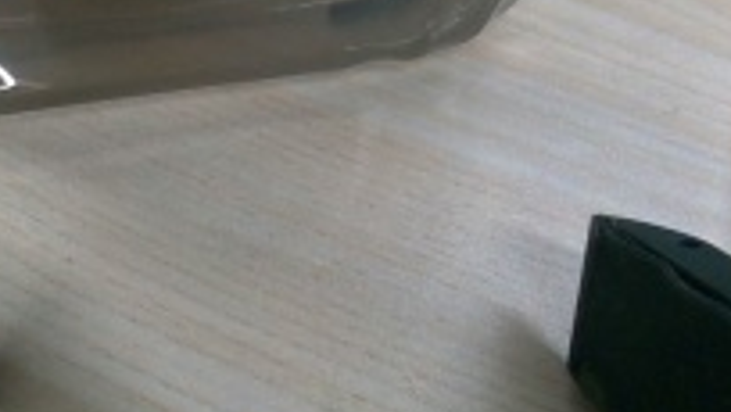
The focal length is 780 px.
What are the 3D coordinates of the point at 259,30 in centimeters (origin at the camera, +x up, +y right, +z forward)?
(2.9, -1.8, 12.8)

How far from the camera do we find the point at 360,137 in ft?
0.403

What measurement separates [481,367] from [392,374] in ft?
0.040

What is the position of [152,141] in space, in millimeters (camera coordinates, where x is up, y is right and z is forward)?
(10, -33, 116)

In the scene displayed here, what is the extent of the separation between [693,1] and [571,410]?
0.262ft

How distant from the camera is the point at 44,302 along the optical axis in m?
0.101

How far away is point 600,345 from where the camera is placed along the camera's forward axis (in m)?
0.092

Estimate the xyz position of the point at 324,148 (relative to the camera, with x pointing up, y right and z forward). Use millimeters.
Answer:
(9, -7, 121)

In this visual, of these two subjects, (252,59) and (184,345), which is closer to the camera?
(184,345)

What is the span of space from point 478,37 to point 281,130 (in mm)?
39

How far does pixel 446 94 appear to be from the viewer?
0.130 m

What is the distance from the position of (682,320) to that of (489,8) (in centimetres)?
7.4

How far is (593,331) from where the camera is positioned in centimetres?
9.2

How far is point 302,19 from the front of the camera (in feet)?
0.427

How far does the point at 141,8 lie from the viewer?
0.126 metres

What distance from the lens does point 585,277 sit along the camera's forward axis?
9.3cm

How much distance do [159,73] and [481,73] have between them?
0.052 meters

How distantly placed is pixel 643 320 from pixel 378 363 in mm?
35

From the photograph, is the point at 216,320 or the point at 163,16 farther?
the point at 163,16

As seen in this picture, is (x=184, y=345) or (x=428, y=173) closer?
(x=184, y=345)

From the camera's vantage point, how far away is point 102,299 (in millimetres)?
103
